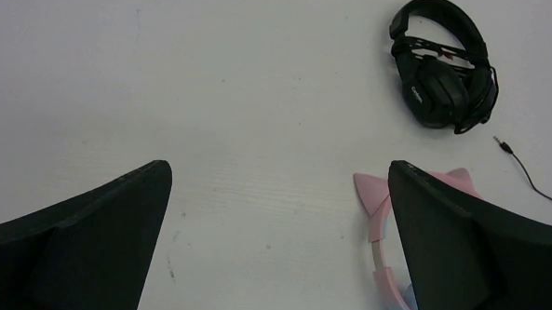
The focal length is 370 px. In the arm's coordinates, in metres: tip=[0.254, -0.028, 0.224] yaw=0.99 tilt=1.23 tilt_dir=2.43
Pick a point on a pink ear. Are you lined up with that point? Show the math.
Pink ear: at (371, 188)
Going straight down, the gripper lands at: (211, 217)
Gap right in the image ≈ 0.187 m
Gap up in the image ≈ 0.037 m
Image right, in the arm's axes = (cos(yaw), sin(yaw)) = (cos(0.99), sin(0.99)) = (0.549, 0.836)
Image up, in the arm's axes = (-sin(yaw), cos(yaw)) = (-0.836, 0.549)
Move = gap right × image right + gap up × image up = 0.187 × (0.549, 0.836) + 0.037 × (-0.836, 0.549) = (0.072, 0.177) m
New position = tip + move = (0.254, -0.028) + (0.072, 0.177) = (0.326, 0.149) m
Distance to move = √(0.072² + 0.177²) = 0.191 m
Lined up (within 0.02 m)? 0.191 ≥ 0.02, so no
